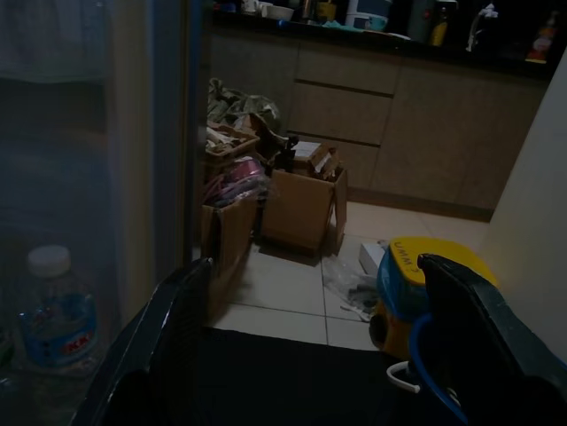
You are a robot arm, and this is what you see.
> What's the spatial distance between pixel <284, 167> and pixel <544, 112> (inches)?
26.5 in
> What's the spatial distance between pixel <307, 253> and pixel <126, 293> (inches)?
34.0 in
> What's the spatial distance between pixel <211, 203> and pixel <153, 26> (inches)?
24.2 in
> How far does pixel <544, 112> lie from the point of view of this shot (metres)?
0.780 m
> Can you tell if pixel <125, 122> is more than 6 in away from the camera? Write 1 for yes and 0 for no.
1
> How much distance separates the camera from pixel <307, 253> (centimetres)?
117.8 cm
